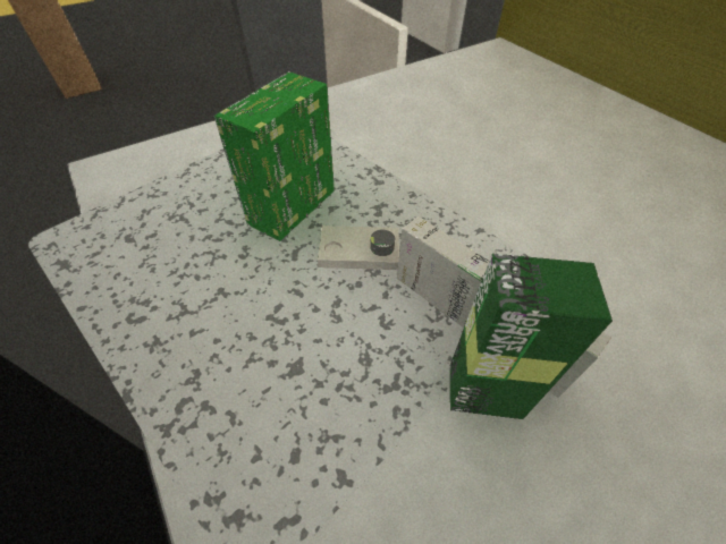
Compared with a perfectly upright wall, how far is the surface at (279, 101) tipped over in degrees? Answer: 90°
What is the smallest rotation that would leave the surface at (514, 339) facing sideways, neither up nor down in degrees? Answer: 0°
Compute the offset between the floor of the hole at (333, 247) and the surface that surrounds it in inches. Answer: 0.2 in
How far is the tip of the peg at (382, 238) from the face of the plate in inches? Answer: 0.6 in
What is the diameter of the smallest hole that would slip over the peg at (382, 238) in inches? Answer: 1.0 in
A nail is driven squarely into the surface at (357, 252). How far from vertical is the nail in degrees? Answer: 0°
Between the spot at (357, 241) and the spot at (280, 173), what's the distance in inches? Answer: 4.2 in
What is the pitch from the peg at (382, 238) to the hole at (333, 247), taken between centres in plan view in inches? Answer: 2.1 in
